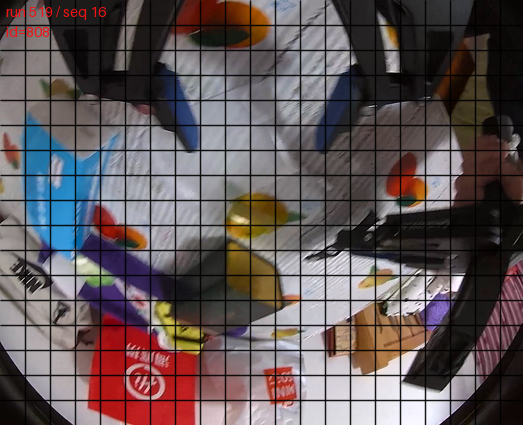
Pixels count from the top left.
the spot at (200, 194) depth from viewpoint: 174 millimetres
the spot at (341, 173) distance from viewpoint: 167 millimetres
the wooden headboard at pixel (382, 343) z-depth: 613 millimetres
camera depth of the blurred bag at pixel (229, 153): 153 millimetres
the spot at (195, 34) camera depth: 98 millimetres
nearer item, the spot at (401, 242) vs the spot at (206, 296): the spot at (401, 242)
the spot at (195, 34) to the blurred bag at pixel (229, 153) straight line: 98 millimetres
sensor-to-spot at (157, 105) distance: 70 millimetres
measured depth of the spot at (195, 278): 207 millimetres
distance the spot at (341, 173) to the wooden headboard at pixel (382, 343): 943 millimetres
